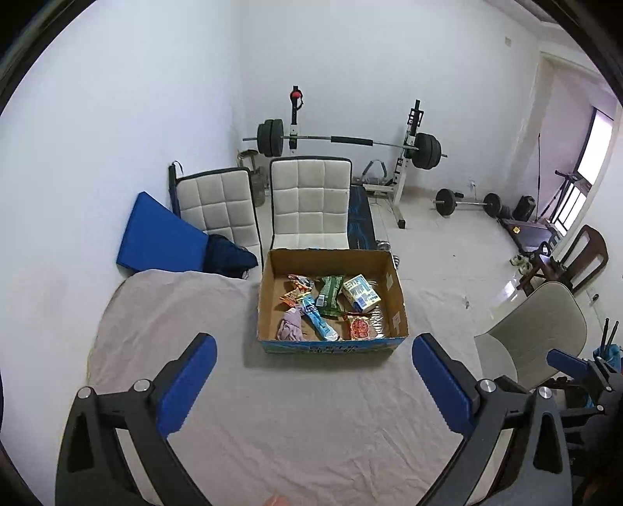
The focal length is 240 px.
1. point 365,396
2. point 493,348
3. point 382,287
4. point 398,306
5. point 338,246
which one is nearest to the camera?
point 365,396

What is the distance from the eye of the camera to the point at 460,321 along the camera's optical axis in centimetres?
60.7

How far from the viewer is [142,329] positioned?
1.733 ft

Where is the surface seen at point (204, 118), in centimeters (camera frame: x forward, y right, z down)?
(115.0, -65.7, -86.8)

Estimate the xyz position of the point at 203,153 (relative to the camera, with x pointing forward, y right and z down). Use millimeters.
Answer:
(1246, -668, -662)

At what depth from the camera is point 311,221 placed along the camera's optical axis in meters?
1.236

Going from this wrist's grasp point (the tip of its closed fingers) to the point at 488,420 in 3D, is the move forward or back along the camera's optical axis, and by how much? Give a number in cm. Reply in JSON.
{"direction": "back", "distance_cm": 8.1}

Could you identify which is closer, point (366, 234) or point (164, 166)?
point (164, 166)

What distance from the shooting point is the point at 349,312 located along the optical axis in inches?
23.19

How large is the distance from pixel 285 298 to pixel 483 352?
2.932 ft

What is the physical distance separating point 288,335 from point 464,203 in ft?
8.706

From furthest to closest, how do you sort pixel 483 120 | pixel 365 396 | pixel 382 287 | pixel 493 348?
pixel 483 120 > pixel 493 348 > pixel 382 287 > pixel 365 396

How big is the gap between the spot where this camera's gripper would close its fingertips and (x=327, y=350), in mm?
420

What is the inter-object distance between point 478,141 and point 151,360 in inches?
116.58

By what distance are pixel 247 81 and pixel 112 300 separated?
198.2 cm

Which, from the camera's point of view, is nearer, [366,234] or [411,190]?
[366,234]

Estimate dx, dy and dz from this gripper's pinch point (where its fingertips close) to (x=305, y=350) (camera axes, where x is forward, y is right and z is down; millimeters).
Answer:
(385, -18, 163)

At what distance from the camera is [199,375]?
0.093m

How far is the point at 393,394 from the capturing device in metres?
0.476

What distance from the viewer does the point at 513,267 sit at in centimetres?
176.8

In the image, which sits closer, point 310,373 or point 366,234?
point 310,373

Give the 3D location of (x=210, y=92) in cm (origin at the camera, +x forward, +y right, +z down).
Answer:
(112.9, -65.3, -107.2)

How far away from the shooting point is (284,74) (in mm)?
1557

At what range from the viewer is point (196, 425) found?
0.398 metres

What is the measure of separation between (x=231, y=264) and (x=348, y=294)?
640 mm

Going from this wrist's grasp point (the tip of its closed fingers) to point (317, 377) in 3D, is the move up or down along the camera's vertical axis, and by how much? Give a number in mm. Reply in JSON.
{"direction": "down", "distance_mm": 230}

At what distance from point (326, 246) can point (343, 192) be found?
0.289 m
